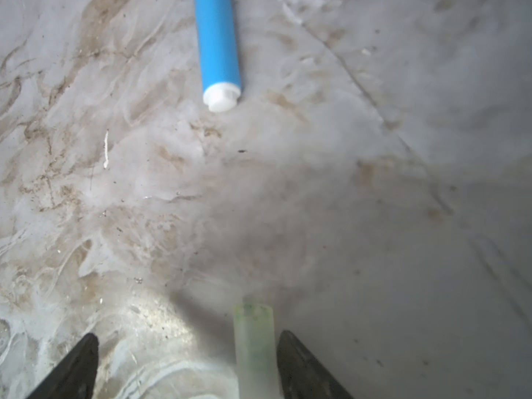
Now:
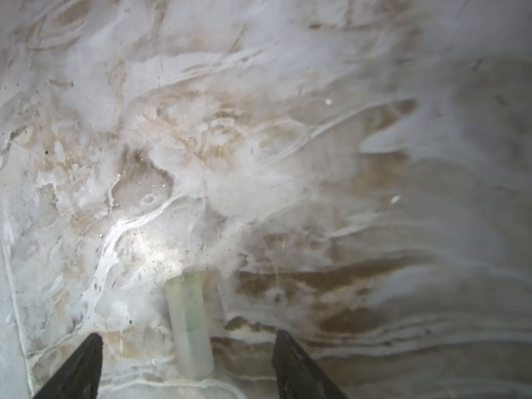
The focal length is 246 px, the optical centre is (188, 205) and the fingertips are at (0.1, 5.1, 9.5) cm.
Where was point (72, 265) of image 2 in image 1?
out of view
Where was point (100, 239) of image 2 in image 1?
out of view
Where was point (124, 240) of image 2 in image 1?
out of view
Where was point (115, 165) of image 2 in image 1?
out of view
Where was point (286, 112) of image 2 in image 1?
[44, 263]
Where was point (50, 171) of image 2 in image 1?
out of view
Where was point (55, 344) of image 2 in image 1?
out of view
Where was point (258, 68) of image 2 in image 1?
[26, 240]
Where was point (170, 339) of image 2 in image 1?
out of view
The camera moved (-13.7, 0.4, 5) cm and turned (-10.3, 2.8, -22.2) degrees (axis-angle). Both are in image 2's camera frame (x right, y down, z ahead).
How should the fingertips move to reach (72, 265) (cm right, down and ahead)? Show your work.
In image 1: out of view, so can't triangulate
Estimated depth: about 14.0 cm
Right of the camera: about -6.6 cm
Down from the camera: about 3.2 cm
Offset = (right, down, depth) - fingertips = (-6.6, 3.2, 14.0) - (0.1, 5.1, 9.5) = (-6.7, -1.9, 4.5) cm
Between the fingers? no
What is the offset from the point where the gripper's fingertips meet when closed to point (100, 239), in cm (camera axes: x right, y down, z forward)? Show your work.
In image 1: out of view, so can't triangulate
Estimated depth: about 13.3 cm
Right of the camera = (x - centre x) * depth / focal length = (100 - 188) * 13.3 / 246 = -4.8 cm
Down from the camera = (y - centre y) * depth / focal length = (239 - 205) * 13.3 / 246 = 1.8 cm
Offset = (right, down, depth) - fingertips = (-4.8, 1.8, 13.3) - (0.1, 5.1, 9.5) = (-4.9, -3.3, 3.8) cm
Between the fingers? no
